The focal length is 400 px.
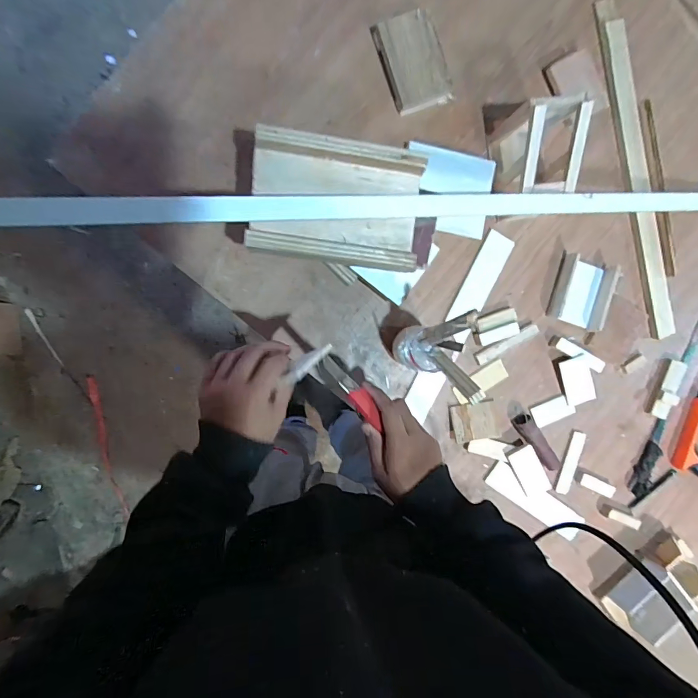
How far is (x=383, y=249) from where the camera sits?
48.4 centimetres

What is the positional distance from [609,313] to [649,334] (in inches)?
3.55

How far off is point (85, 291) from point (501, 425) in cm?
123.0

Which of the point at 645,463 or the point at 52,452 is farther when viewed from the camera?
the point at 52,452

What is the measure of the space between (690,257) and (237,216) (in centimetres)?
69.4

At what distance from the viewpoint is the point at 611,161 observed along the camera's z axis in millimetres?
664

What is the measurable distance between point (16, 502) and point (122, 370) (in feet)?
1.735

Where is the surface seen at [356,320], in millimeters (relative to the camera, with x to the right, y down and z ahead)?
(10, -40, 601)

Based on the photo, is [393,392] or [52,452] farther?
[52,452]

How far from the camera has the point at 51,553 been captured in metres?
1.213

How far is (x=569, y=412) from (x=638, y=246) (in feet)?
0.919

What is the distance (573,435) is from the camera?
660 mm

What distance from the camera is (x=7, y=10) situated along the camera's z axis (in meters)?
1.128

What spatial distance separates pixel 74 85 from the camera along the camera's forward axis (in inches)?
46.42

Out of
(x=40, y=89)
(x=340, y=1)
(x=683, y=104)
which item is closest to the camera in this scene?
(x=340, y=1)

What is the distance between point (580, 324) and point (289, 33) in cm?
60.0

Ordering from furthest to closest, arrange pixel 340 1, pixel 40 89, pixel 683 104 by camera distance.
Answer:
1. pixel 40 89
2. pixel 683 104
3. pixel 340 1

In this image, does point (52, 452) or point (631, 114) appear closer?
point (631, 114)

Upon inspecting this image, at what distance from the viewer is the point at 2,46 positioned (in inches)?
43.99

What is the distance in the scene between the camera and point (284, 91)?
22.63 inches

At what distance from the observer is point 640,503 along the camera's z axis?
2.266 ft

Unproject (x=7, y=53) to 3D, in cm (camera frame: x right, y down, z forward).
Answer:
(-95.8, -82.3, 112.5)

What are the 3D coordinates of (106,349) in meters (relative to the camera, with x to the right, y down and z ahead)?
(-0.758, 0.004, 1.216)
